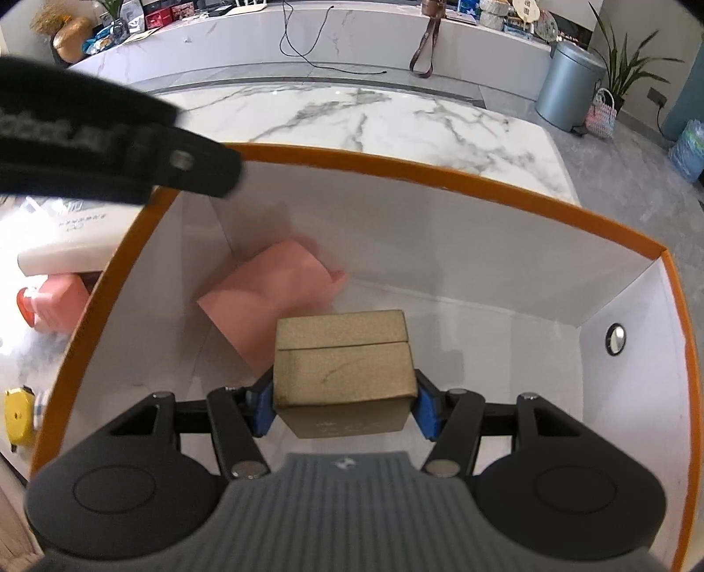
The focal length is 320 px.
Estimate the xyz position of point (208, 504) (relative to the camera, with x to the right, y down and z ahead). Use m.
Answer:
(-0.024, 0.035, 0.044)

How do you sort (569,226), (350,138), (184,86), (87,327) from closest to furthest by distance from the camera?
(87,327), (569,226), (350,138), (184,86)

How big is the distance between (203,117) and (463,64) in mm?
1382

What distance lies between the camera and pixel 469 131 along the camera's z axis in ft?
1.174

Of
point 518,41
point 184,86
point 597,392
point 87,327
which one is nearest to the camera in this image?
point 87,327

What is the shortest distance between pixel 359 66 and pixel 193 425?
1665mm

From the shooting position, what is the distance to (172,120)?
0.162ft

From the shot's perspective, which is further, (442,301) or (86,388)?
(442,301)

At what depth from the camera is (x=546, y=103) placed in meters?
1.103

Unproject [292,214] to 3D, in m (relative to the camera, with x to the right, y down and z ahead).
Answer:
(-0.033, -0.049, 0.195)

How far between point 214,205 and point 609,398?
0.295m

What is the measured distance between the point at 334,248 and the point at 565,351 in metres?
0.194

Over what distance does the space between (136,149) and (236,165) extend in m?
0.039

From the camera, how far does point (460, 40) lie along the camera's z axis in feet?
3.565

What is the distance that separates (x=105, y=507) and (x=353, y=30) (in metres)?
1.673

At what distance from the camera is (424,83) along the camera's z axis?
4.020ft

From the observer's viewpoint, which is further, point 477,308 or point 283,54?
point 283,54

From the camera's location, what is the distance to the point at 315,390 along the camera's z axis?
11.4 centimetres

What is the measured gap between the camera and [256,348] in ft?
0.590

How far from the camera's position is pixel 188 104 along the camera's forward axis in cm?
40.4

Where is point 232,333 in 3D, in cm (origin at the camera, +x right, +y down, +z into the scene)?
(-6.2, 2.0, 17.3)

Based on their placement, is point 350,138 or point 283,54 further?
point 283,54

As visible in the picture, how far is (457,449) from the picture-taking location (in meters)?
0.064
